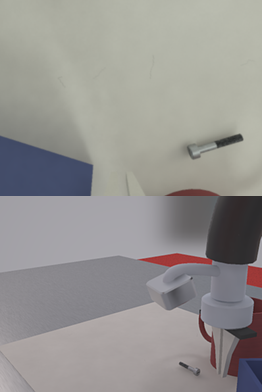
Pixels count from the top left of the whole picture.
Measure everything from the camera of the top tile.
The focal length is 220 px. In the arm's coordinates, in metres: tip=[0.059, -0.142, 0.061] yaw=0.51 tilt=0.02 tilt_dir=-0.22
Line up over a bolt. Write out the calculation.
Bolt: at (212, 145)
Where the gripper would land: (118, 152)
Offset right in the picture ≈ 0.068 m
Offset up in the picture ≈ 0.010 m
Picture right, in the arm's axes = (cos(yaw), sin(yaw)) = (cos(0.51), sin(0.51)) = (0.873, 0.488)
Picture up, in the arm's axes = (-sin(yaw), cos(yaw)) = (-0.488, 0.873)
Move = offset right × picture right + offset up × picture up = 0.068 × (0.873, 0.488) + 0.010 × (-0.488, 0.873) = (0.054, 0.042) m
Target = tip + move = (0.059, -0.142) + (0.054, 0.042) = (0.113, -0.100) m
Length of the move = √(0.054² + 0.042²) = 0.068 m
Lined up to begin with (within 0.02 m)? 0.068 ≥ 0.02, so no
